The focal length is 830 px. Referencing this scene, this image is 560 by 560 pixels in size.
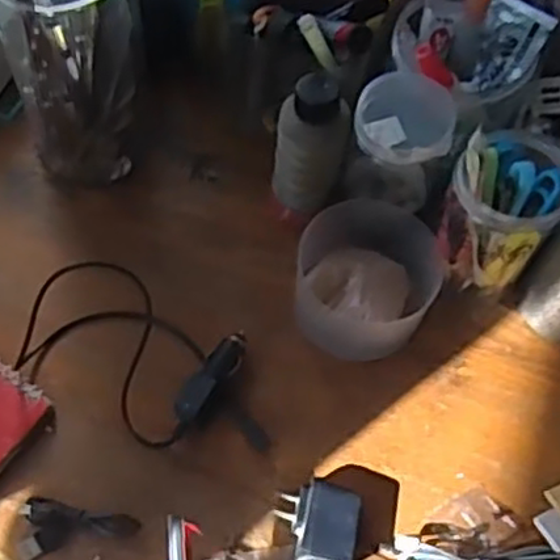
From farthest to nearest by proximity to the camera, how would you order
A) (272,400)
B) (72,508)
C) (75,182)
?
(75,182) → (272,400) → (72,508)

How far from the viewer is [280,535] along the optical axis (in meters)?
0.527

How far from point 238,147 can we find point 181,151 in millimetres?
47

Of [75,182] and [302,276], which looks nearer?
[302,276]

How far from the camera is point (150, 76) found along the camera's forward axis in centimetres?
65.8

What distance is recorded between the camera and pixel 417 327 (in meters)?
0.600

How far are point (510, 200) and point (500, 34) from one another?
0.128 m

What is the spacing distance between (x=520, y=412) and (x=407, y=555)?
135 mm

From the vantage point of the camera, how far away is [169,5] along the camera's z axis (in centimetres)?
64.0

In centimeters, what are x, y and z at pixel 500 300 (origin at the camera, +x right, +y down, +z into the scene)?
(15.9, 1.6, 62.2)

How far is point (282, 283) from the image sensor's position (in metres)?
0.620

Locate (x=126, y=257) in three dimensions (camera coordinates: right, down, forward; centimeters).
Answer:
(-11.9, -1.7, 63.6)

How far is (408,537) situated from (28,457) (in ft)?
0.825

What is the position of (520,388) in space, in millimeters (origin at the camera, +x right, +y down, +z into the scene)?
(165, 76, 590)

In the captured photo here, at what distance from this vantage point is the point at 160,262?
0.638 m

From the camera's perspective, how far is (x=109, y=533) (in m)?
0.515

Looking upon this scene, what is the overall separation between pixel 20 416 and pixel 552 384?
366mm

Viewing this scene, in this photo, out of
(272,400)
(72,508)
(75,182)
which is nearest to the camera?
(72,508)

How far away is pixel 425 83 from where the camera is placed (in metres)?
0.565

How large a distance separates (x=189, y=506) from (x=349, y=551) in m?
0.104

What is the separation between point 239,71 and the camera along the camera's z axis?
0.620 meters

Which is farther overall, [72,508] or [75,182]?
[75,182]

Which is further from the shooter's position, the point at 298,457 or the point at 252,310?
the point at 252,310
